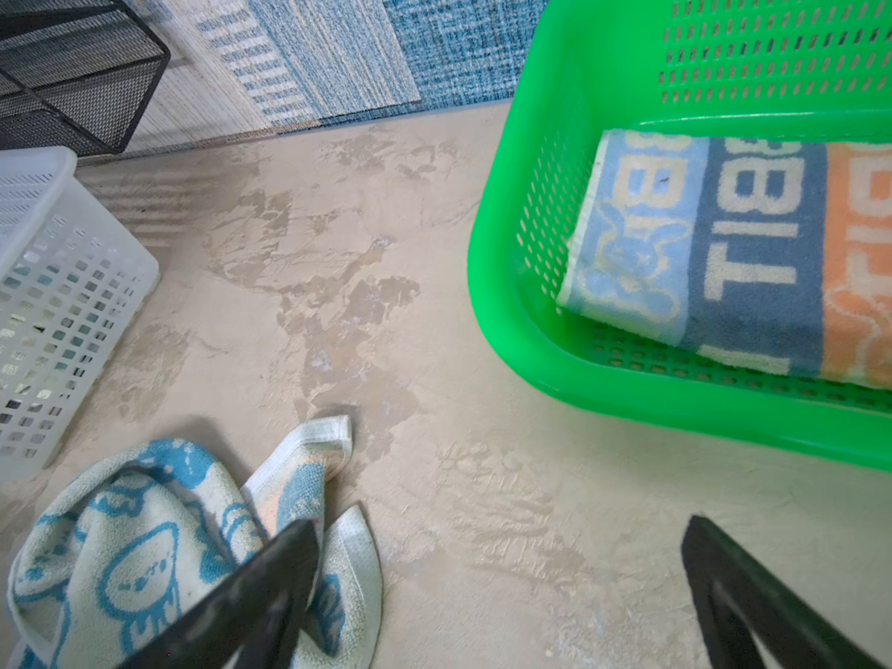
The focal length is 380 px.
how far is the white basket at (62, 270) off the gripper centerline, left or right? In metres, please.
Maybe 0.336 m left.

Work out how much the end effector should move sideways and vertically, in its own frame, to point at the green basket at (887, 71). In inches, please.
In the end effector's frame, pointing the fingers straight at the green basket at (887, 71) calls for a shift of 9.1 in right and 4.5 in up.

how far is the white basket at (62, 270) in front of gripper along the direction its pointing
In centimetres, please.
Still 22.1 cm.

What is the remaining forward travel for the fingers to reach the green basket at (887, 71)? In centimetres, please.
Estimated 19.9 cm.

